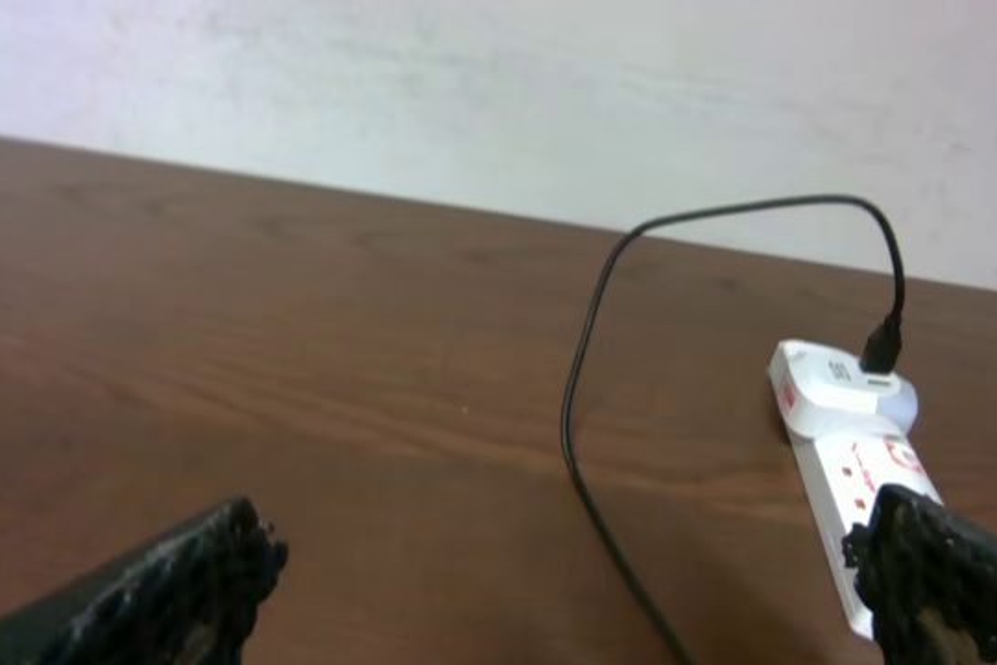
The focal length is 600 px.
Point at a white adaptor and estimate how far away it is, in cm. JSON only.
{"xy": [846, 407], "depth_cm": 33.4}
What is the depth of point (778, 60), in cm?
51.5
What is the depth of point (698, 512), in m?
0.312
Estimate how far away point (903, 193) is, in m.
0.558
